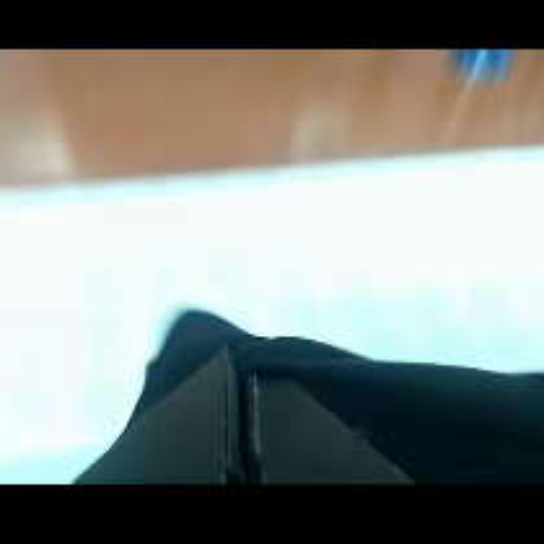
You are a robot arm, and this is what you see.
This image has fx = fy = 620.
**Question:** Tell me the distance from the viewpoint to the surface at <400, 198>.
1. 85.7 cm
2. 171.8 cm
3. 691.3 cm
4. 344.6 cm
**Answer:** 1.

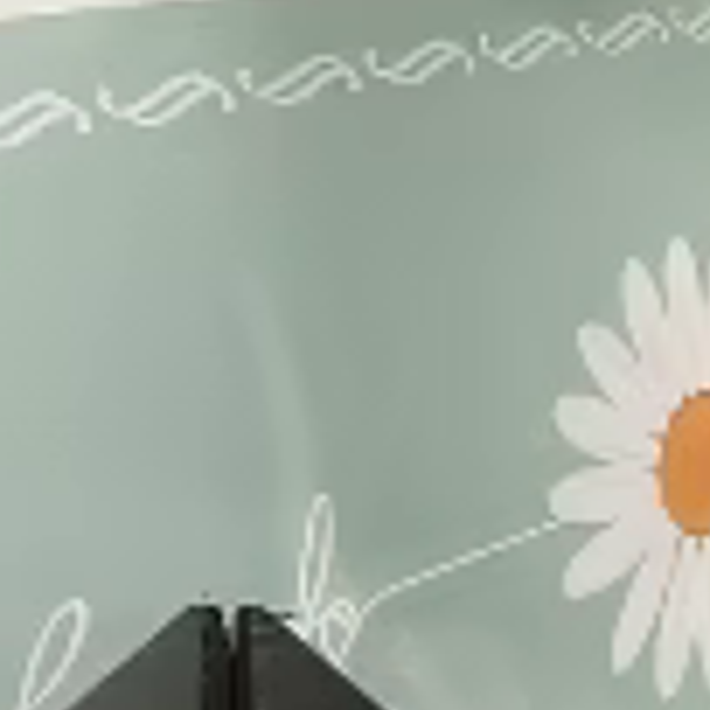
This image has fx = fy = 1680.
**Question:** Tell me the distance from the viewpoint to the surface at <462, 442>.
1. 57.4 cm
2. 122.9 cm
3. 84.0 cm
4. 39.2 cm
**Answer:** 4.

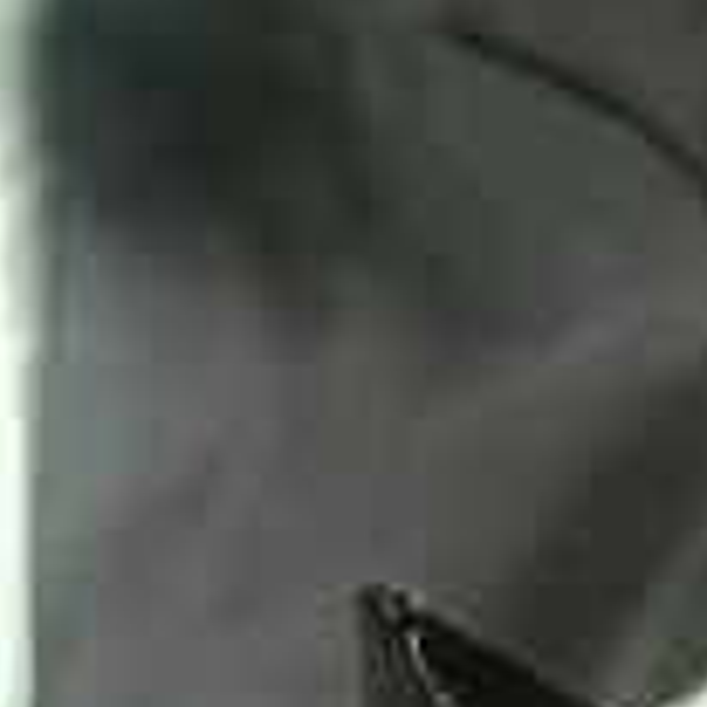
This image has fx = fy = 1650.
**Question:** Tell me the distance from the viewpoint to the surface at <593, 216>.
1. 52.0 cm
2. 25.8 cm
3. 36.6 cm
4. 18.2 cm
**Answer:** 2.

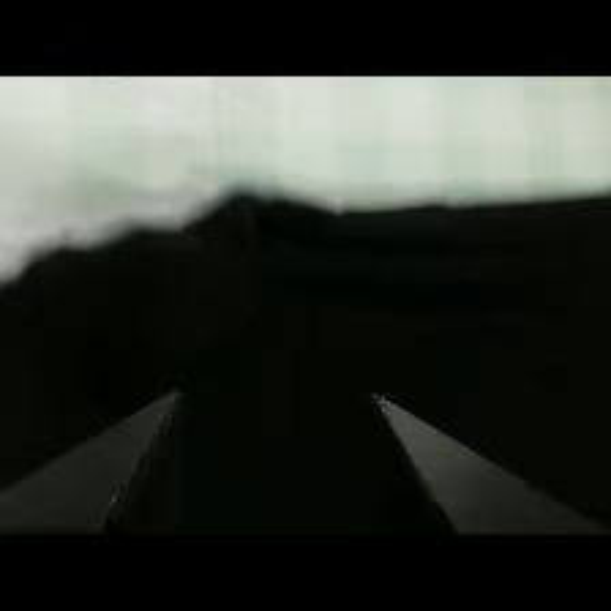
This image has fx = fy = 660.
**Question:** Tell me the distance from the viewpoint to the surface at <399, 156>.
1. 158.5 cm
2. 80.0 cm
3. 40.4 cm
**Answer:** 3.

